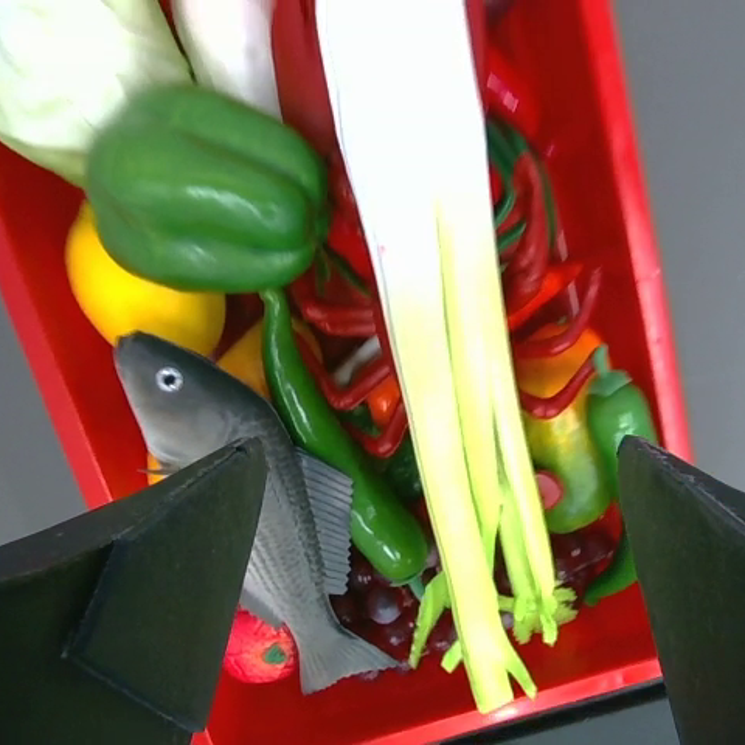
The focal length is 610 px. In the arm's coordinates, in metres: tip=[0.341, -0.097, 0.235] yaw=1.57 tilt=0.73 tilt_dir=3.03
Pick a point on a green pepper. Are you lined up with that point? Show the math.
Green pepper: pixel (210, 187)
Spot straight below the gripper: (421, 394)
Gap right in the picture ≈ -0.076 m
Gap up in the picture ≈ 0.078 m
Picture right, in the arm's axes = (cos(yaw), sin(yaw)) = (cos(1.57), sin(1.57)) = (0.001, 1.000)
Picture up, in the arm's axes = (-sin(yaw), cos(yaw)) = (-1.000, 0.001)
Move = gap right × picture right + gap up × picture up = -0.076 × (0.001, 1.000) + 0.078 × (-1.000, 0.001) = (-0.078, -0.076) m
Goal = tip + move = (0.341, -0.097) + (-0.078, -0.076) = (0.263, -0.173) m
Distance to move = √((-0.078)² + (-0.076)²) = 0.109 m
Lined up (within 0.02 m)? 0.109 ≥ 0.02, so no
